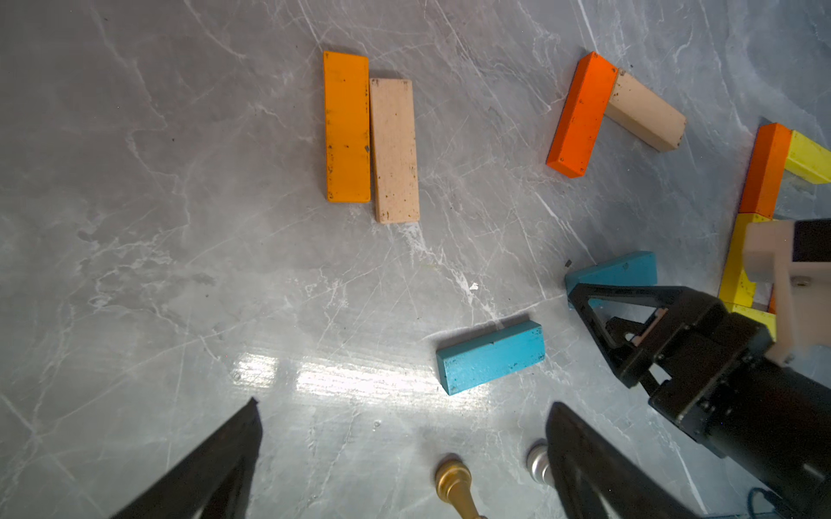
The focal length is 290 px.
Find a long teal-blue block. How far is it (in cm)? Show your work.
Position in the image: (503, 352)
Edge pixels: (439, 374), (543, 339)
Size in the image = √((543 − 439)² + (374 − 339)²) = 110 px
True size ≈ 9.2 cm
Depth = focal length × true size ÷ size in the image = 290 × 9.2 ÷ 110 = 24.3 cm
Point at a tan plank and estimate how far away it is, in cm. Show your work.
Position in the image: (391, 92)
Edge pixels: (372, 151), (415, 149)
Size in the image = √((415 − 372)² + (151 − 149)²) = 43 px
True size ≈ 2.9 cm
Depth = focal length × true size ÷ size in the image = 290 × 2.9 ÷ 43 = 19.6 cm
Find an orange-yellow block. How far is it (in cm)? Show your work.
Position in the image: (344, 67)
Edge pixels: (325, 127), (369, 126)
Size in the image = √((369 − 325)² + (127 − 126)²) = 44 px
True size ≈ 2.8 cm
Depth = focal length × true size ÷ size in the image = 290 × 2.8 ÷ 44 = 18.5 cm
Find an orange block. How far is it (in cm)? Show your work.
Position in the image: (595, 76)
Edge pixels: (564, 108), (601, 121)
Size in the image = √((601 − 564)² + (121 − 108)²) = 39 px
True size ≈ 3.3 cm
Depth = focal length × true size ÷ size in the image = 290 × 3.3 ÷ 39 = 24.5 cm
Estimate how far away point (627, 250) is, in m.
0.277
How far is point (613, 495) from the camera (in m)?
0.068
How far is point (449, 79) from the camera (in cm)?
21.8
